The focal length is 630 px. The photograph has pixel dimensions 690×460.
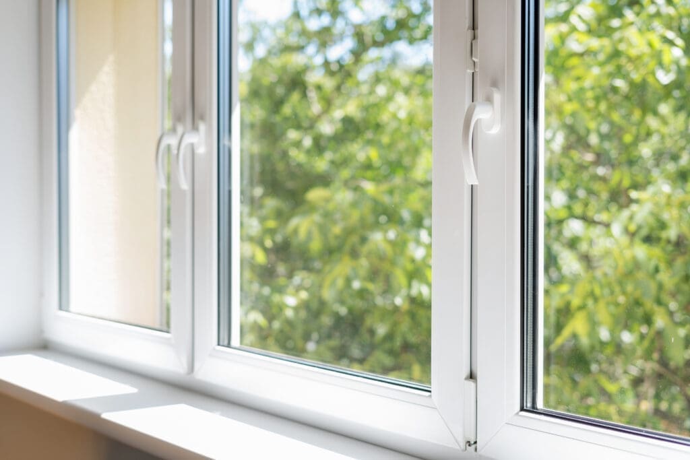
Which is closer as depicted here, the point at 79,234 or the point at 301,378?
the point at 301,378

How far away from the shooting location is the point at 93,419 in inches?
43.4

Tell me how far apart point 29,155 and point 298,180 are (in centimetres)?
69

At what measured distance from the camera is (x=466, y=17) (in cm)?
85

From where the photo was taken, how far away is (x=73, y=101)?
1580 mm

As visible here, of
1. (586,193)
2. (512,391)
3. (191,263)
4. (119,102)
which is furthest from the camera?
(119,102)

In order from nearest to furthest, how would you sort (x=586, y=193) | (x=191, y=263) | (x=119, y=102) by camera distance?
(x=586, y=193) → (x=191, y=263) → (x=119, y=102)

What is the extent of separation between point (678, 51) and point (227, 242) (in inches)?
32.5

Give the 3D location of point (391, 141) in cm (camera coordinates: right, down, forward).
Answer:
(14, -27, 192)

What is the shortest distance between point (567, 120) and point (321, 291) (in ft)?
3.33

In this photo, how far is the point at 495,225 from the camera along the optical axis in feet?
2.71

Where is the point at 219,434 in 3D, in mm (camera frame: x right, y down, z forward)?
(-199, 323, 998)

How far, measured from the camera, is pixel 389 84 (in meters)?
1.85

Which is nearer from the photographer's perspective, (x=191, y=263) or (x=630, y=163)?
(x=630, y=163)

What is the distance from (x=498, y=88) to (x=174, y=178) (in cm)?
72

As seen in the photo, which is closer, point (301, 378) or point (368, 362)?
point (301, 378)

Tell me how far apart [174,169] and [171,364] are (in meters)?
0.40

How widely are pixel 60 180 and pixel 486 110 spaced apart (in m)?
1.17

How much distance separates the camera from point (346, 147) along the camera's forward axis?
194 centimetres

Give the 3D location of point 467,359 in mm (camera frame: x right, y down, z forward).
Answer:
(167, 177, 857)

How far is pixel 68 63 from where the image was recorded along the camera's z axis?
1.58 metres

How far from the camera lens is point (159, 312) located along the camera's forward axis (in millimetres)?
1399

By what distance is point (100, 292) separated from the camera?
1.54 meters
